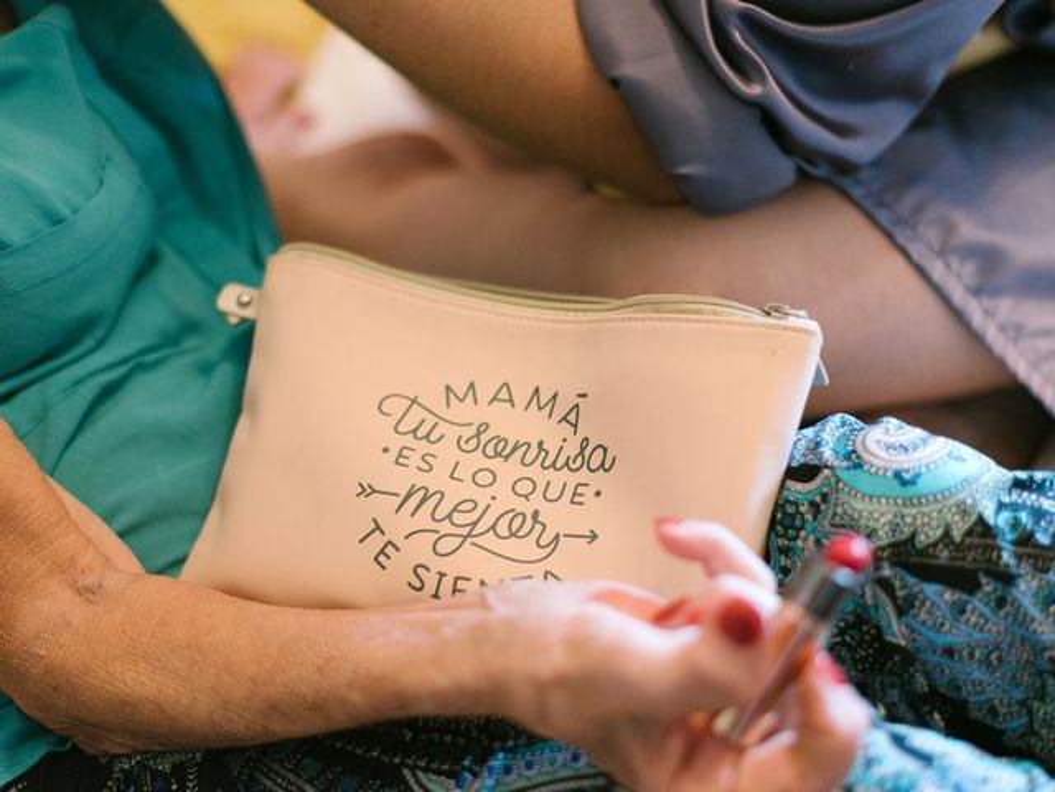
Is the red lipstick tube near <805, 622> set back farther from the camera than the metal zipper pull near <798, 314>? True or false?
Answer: false
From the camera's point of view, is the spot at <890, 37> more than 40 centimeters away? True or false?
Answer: true
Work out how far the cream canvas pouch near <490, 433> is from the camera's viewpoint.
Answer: Somewhere near 59.6 centimeters.
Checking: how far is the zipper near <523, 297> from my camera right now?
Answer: 62.3 centimeters or so.
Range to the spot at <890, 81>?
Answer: 62.1 centimeters or so.
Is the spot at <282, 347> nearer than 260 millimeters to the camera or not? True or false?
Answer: false
